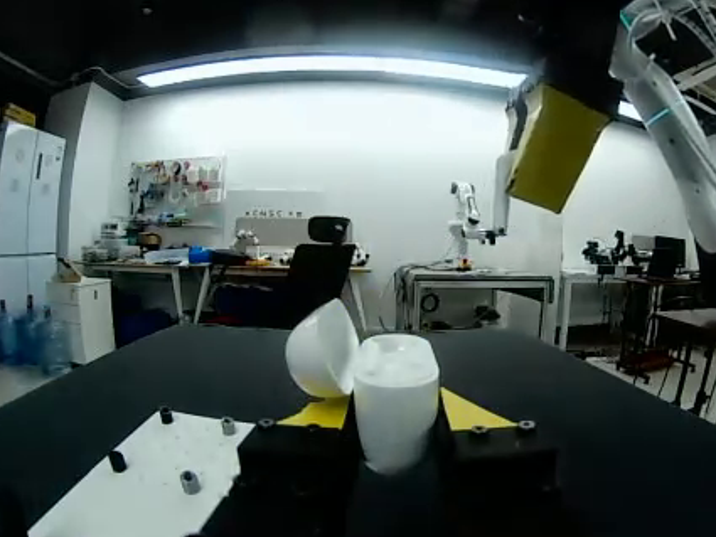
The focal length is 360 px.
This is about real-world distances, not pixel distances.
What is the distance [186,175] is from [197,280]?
3.369 feet

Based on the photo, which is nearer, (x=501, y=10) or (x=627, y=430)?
(x=627, y=430)

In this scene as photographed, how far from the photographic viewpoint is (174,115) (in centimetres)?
310.1

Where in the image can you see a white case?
(395,381)

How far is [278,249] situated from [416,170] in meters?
1.401

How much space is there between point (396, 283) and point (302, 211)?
104.1 centimetres

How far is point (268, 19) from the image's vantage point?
261.9 centimetres

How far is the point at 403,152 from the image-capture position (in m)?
3.042

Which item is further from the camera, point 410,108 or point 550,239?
point 410,108

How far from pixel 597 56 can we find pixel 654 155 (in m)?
4.605

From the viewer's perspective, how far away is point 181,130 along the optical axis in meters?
3.096

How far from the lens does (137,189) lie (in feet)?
10.215

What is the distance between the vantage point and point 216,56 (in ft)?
8.552

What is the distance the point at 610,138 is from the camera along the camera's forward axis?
2.965m

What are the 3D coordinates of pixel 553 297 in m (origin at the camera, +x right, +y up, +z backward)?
(1.360, -0.210, -2.219)

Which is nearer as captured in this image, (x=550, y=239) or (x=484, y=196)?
(x=550, y=239)

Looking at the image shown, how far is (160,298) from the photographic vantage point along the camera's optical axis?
291.9 cm

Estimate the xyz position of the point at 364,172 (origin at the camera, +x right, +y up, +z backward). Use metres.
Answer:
(0.050, 0.844, -3.056)
